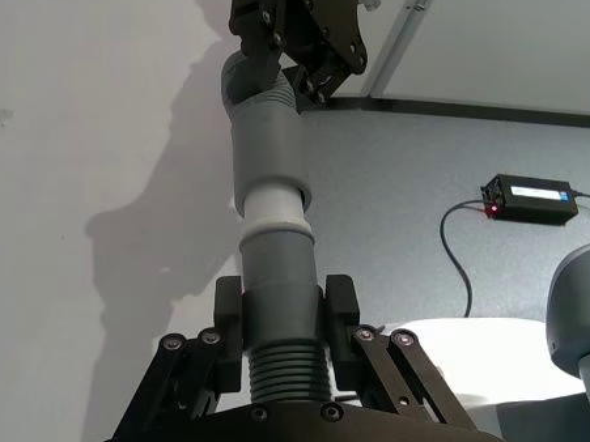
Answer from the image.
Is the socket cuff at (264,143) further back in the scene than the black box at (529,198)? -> No.
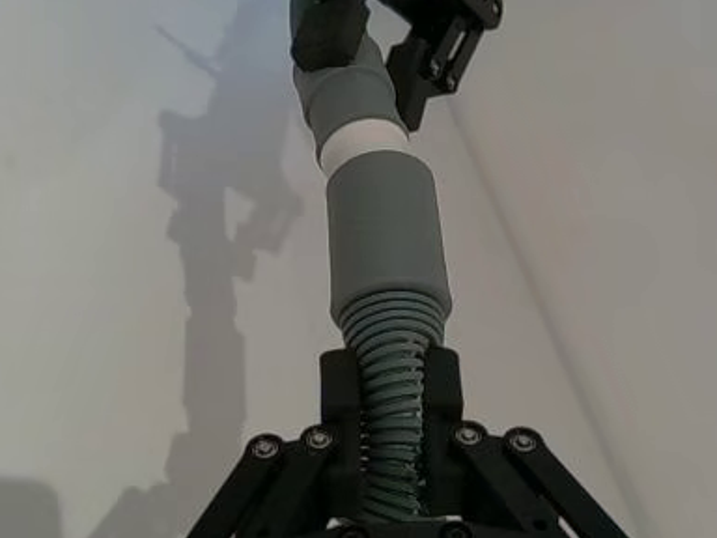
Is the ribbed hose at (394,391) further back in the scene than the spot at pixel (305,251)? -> No.
